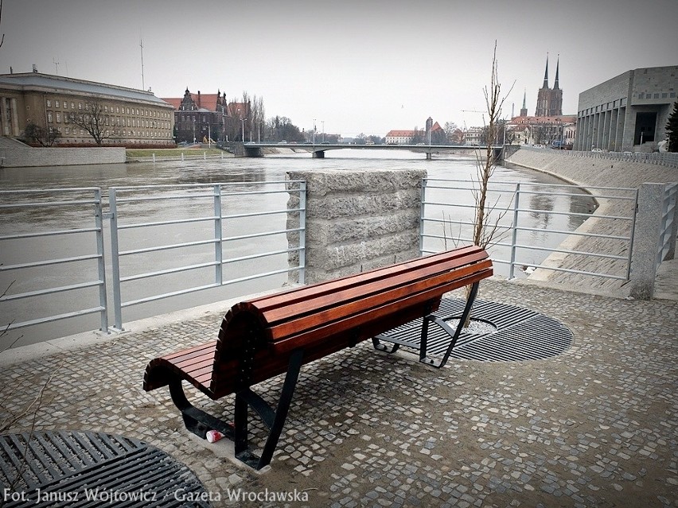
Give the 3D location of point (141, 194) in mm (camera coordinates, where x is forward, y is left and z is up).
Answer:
(29781, 10293, 3106)

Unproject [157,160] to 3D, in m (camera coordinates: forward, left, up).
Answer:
(74.88, 23.69, 12.18)

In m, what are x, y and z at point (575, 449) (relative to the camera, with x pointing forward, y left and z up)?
(3.64, -1.50, -1.24)

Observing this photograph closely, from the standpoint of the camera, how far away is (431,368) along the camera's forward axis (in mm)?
5000

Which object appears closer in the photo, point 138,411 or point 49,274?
point 138,411

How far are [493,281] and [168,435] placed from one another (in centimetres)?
596

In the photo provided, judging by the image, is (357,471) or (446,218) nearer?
(357,471)

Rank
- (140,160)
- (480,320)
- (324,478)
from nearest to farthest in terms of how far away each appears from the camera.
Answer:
(324,478) < (480,320) < (140,160)

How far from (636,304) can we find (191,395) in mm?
5596

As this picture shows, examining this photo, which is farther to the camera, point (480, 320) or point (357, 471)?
point (480, 320)

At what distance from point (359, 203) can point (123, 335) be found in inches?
145

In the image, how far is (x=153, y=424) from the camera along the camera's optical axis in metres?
3.87

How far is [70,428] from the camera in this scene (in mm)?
3775

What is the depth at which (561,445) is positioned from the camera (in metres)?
3.69

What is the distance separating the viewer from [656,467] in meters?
3.45

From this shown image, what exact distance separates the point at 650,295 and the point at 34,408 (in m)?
7.04

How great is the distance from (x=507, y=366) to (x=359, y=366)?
1319 millimetres

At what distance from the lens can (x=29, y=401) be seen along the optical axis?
416cm

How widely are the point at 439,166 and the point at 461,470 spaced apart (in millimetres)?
71251

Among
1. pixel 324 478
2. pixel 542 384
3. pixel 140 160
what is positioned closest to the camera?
pixel 324 478

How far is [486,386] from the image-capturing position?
15.2ft

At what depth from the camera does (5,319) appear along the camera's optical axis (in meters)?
7.61

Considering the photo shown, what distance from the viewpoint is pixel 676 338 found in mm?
5859
